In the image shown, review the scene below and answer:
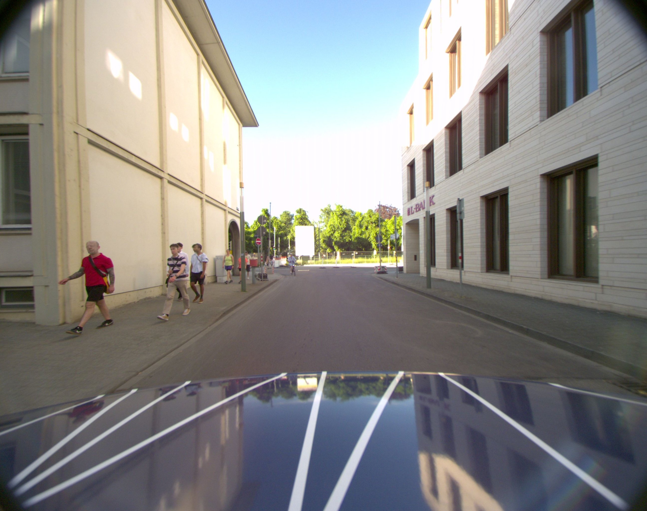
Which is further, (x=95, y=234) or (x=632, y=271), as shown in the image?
(x=95, y=234)

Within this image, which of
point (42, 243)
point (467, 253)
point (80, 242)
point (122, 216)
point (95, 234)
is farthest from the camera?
point (467, 253)

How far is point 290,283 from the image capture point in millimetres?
13573

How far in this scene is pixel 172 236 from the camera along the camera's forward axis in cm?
849

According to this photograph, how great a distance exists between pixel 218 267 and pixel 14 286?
23.5ft

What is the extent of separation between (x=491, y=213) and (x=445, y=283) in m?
3.98

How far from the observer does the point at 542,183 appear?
6498mm

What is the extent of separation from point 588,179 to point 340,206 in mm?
37149

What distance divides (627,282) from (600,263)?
575mm

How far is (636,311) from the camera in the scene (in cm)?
460

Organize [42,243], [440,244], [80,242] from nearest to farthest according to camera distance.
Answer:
[42,243], [80,242], [440,244]

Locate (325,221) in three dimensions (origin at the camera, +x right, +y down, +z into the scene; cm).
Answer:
(14, -1169, 7236)

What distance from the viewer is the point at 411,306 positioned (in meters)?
7.52

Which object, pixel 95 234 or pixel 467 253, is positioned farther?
pixel 467 253

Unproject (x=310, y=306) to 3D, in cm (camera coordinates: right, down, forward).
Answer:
(-46, 159, 751)

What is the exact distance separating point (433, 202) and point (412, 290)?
550 cm

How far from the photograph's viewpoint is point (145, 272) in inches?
280

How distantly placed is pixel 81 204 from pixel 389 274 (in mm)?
17851

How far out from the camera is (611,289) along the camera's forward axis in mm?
4998

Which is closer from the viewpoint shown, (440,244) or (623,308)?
(623,308)

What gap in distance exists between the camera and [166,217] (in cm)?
816

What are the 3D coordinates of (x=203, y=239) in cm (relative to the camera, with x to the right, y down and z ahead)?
(-565, -87, 1060)

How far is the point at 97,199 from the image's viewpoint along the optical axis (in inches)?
220
